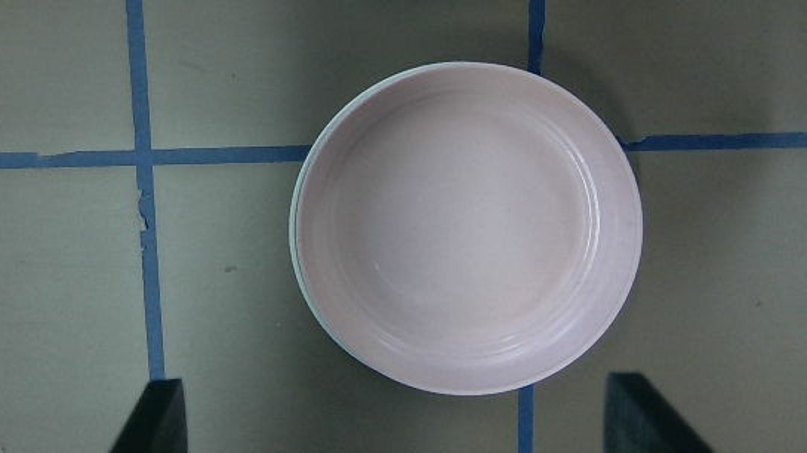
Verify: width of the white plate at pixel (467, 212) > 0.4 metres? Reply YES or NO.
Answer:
NO
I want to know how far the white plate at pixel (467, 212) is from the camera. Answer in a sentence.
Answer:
I'd estimate 0.438 metres.
